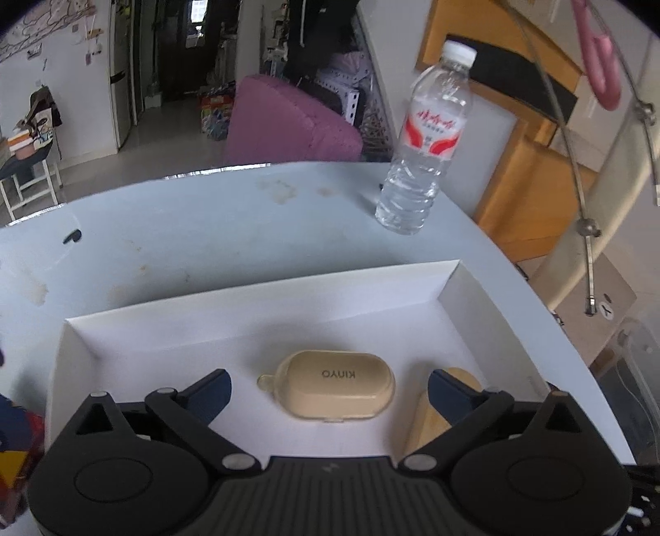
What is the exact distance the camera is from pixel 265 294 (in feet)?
0.66

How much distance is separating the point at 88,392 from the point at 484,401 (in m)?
0.23

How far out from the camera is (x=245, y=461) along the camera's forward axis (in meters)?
0.06

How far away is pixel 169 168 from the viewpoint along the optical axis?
1778mm

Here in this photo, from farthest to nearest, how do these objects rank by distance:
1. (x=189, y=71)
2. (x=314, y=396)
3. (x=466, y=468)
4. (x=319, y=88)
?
(x=189, y=71)
(x=319, y=88)
(x=314, y=396)
(x=466, y=468)

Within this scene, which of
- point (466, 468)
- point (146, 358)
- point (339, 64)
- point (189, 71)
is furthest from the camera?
point (189, 71)

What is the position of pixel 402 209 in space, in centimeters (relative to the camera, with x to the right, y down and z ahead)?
(7.8, -9.9, 31.9)

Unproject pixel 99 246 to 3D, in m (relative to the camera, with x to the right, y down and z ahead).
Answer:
(-0.248, -0.058, 0.259)

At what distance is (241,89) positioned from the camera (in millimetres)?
904

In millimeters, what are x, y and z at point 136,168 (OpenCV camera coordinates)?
(-1392, -948, 1741)

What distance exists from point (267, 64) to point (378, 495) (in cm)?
192.9

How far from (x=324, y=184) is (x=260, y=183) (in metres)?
0.09

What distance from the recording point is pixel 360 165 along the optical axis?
45.5 centimetres

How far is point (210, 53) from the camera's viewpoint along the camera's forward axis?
2762 millimetres

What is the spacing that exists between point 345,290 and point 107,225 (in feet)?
0.94

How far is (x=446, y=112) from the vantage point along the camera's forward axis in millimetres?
229

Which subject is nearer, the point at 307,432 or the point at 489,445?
the point at 489,445

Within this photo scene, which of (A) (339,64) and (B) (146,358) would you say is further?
(A) (339,64)

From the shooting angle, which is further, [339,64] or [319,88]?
[319,88]

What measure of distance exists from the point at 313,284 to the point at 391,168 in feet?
0.57

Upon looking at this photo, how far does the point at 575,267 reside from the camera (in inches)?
11.84

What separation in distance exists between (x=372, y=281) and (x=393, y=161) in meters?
0.15

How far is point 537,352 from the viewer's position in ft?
0.87
